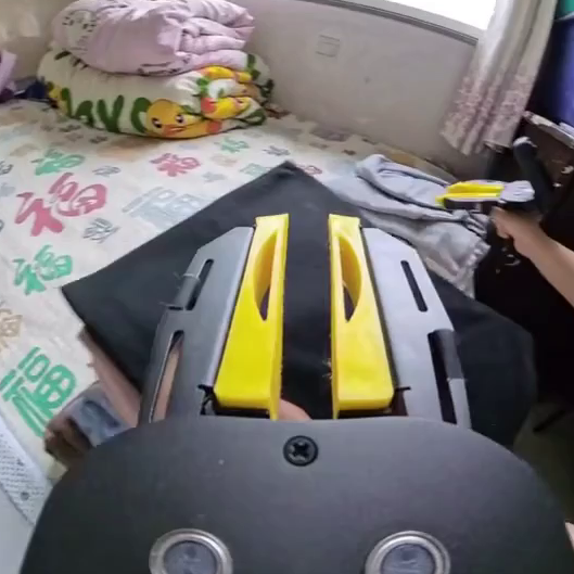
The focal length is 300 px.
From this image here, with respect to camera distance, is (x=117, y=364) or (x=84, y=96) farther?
(x=84, y=96)

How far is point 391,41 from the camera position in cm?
87.2

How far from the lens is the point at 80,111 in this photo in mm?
813

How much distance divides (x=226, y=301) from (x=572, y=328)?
2.706 feet

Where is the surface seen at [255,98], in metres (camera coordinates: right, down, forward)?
(-0.141, -0.751, 1.064)

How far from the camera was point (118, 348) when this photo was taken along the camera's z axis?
181 mm

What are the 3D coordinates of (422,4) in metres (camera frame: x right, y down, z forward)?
(0.570, -1.145, 0.809)

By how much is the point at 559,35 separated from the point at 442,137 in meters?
0.63

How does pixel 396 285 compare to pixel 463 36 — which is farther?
pixel 463 36

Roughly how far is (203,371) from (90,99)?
3.797ft

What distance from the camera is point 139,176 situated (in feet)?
2.17

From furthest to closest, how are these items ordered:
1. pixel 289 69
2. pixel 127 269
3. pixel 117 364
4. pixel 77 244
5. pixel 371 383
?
1. pixel 289 69
2. pixel 77 244
3. pixel 127 269
4. pixel 117 364
5. pixel 371 383

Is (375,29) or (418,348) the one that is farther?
(375,29)

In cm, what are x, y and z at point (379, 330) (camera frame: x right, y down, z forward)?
(2.4, 1.2, 7.9)

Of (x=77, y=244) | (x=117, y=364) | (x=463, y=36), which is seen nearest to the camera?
(x=117, y=364)

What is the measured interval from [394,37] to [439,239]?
2.936 feet

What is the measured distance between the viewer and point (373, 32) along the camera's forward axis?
34.19 inches

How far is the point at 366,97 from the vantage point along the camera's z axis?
106.0 centimetres

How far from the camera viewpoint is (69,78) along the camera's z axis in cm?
81.1

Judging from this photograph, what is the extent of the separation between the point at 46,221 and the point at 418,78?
1.30 m

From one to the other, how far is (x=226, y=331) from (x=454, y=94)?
51.23 inches

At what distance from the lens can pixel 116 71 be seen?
74.1 cm

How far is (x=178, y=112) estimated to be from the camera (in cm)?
75.9
